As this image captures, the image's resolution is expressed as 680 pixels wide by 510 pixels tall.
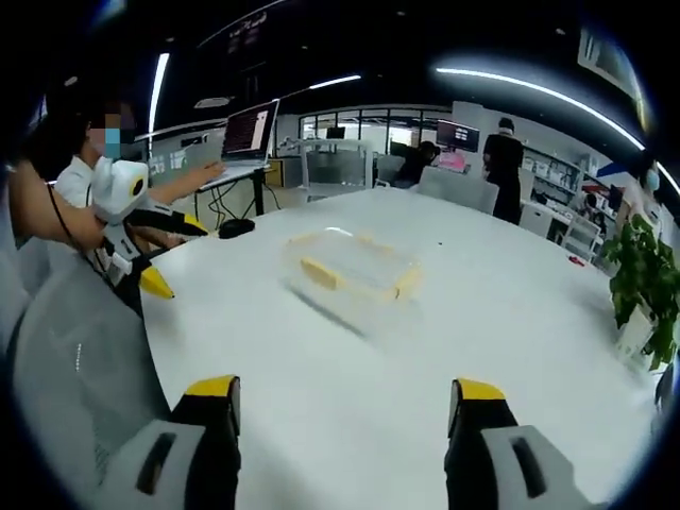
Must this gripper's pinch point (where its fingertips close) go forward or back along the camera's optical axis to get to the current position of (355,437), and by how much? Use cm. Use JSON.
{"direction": "forward", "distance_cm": 2.7}

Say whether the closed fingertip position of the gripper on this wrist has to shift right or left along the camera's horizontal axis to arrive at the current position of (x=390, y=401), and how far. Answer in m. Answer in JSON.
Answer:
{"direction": "right", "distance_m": 0.036}

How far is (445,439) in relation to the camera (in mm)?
144

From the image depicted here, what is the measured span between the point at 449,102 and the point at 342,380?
17.314ft

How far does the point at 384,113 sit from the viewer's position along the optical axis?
160.79 inches

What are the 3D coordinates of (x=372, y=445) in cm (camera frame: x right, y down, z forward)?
(2.6, 14.8, 14.7)

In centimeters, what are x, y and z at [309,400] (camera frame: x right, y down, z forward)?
(-3.0, 12.2, 18.7)

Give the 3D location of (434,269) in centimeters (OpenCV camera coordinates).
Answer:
(17.4, -0.5, 39.7)

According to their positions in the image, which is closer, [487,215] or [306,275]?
[306,275]

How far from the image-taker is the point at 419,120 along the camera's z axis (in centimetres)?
387.9

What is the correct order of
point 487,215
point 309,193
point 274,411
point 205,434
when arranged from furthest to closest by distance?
point 309,193
point 487,215
point 274,411
point 205,434

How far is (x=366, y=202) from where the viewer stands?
80.6cm

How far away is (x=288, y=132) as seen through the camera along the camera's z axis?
4.845 m

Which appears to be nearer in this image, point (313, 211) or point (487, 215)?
point (313, 211)

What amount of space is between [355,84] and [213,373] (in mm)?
5773

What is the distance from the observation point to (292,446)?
5.67 inches

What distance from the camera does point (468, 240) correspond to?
1.745ft

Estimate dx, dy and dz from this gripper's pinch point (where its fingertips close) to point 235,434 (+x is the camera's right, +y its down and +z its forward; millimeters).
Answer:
(-56, 13, -60)

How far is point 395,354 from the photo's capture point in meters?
0.237

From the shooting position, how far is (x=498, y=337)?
0.804 feet

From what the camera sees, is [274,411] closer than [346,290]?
Yes

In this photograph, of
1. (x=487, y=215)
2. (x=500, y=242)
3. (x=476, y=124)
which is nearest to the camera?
(x=500, y=242)

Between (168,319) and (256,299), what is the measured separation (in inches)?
5.90

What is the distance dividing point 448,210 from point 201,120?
540.6 cm

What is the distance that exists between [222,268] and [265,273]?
0.097 meters

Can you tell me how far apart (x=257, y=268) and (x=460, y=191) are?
0.992 m

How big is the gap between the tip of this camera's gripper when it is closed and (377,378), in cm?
10.1
